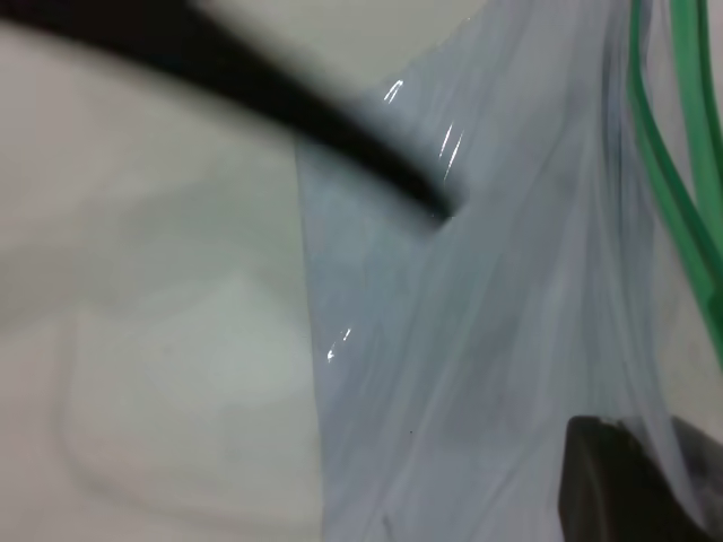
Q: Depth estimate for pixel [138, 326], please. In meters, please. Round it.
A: Maybe 0.36 m.
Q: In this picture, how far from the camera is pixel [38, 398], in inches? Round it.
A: Estimated at 14 in.
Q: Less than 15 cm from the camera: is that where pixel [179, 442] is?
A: Nope.
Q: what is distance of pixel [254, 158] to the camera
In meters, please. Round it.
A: Looks like 0.38 m.
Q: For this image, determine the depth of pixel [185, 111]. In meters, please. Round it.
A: It's about 0.41 m away.
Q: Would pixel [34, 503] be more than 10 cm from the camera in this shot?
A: Yep.
